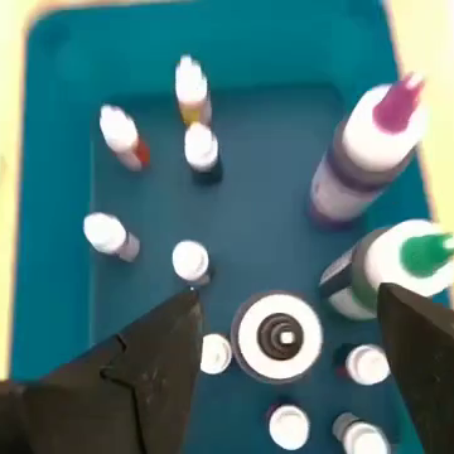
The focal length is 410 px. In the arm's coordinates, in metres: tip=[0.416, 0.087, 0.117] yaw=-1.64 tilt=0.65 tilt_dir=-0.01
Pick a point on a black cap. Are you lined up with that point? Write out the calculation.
Black cap: at (283, 339)
Where the gripper would land if it went straight down: (286, 308)
Gap right in the image ~ -0.001 m
Gap up in the image ~ -0.010 m
Image right, in the arm's axes = (cos(yaw), sin(yaw)) = (cos(-1.64), sin(-1.64)) = (-0.069, -0.998)
Image up, in the arm's axes = (-sin(yaw), cos(yaw)) = (0.998, -0.069)
Move = gap right * image right + gap up * image up = -0.001 * (-0.069, -0.998) + (-0.010) * (0.998, -0.069) = (-0.010, 0.002) m
New position = tip + move = (0.416, 0.087) + (-0.010, 0.002) = (0.406, 0.089) m
Distance to move = sqrt((-0.010)**2 + 0.002**2) = 0.010 m
Lined up (within 0.02 m)? 0.010 < 0.02, so yes
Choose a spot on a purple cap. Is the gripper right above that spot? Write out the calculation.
Purple cap: at (396, 109)
Where the gripper would land if it went straight down: (286, 308)
Gap right in the image ~ 0.039 m
Gap up in the image ~ 0.068 m
Image right, in the arm's axes = (cos(yaw), sin(yaw)) = (cos(-1.64), sin(-1.64)) = (-0.069, -0.998)
Image up, in the arm's axes = (-sin(yaw), cos(yaw)) = (0.998, -0.069)
Move = gap right * image right + gap up * image up = 0.039 * (-0.069, -0.998) + 0.068 * (0.998, -0.069) = (0.065, -0.044) m
New position = tip + move = (0.416, 0.087) + (0.065, -0.044) = (0.481, 0.043) m
Distance to move = sqrt(0.065**2 + (-0.044)**2) = 0.078 m
Lined up (within 0.02 m)? 0.078 >= 0.02, so no
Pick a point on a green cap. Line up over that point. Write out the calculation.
Green cap: at (426, 255)
Where the gripper would land if it went straight down: (286, 308)
Gap right in the image ~ 0.044 m
Gap up in the image ~ 0.016 m
Image right, in the arm's axes = (cos(yaw), sin(yaw)) = (cos(-1.64), sin(-1.64)) = (-0.069, -0.998)
Image up, in the arm's axes = (-sin(yaw), cos(yaw)) = (0.998, -0.069)
Move = gap right * image right + gap up * image up = 0.044 * (-0.069, -0.998) + 0.016 * (0.998, -0.069) = (0.013, -0.045) m
New position = tip + move = (0.416, 0.087) + (0.013, -0.045) = (0.429, 0.042) m
Distance to move = sqrt(0.013**2 + (-0.045)**2) = 0.047 m
Lined up already (within 0.02 m)? 0.047 >= 0.02, so no
